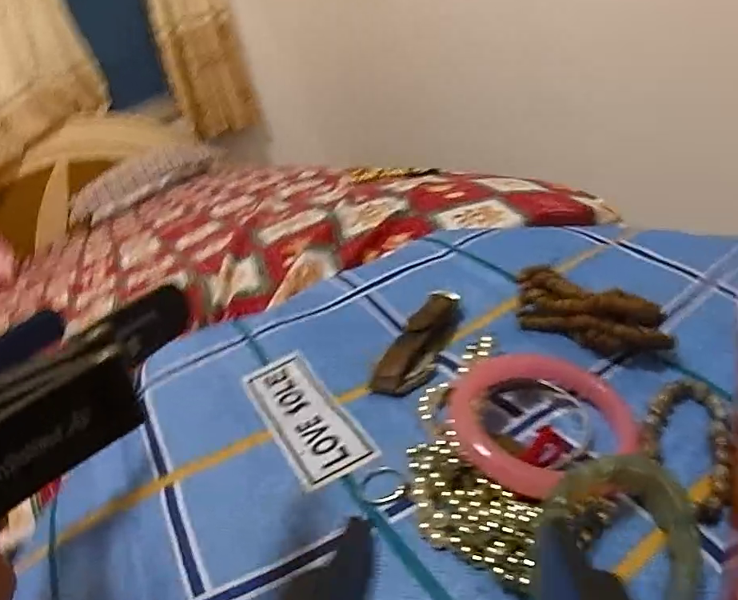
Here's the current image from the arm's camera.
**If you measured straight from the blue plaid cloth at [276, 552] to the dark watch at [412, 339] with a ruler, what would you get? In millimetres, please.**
132 millimetres

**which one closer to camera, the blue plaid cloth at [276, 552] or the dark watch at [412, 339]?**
the blue plaid cloth

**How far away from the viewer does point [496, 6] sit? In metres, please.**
1.360 metres

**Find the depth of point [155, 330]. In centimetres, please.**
13.8 centimetres

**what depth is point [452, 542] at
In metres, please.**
0.153 metres

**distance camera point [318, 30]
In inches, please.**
84.5 inches

